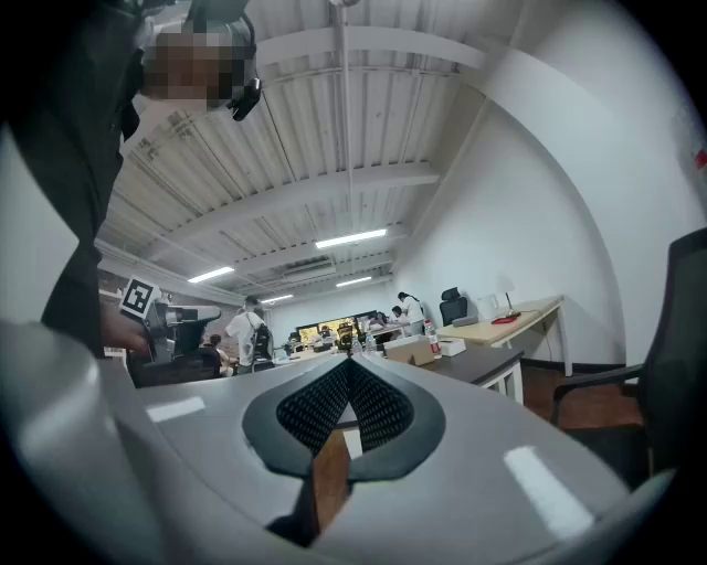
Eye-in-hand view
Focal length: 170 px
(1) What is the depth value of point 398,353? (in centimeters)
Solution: 80.1 centimeters, roughly.
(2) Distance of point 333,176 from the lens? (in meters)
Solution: It's 1.938 meters away.
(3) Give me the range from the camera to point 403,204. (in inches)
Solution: Estimated at 115.6 inches.
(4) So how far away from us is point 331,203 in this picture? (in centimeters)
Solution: Roughly 254.3 centimeters.
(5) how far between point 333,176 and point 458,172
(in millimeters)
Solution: Around 1615 millimeters, point to point.
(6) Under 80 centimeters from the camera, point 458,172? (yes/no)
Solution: no
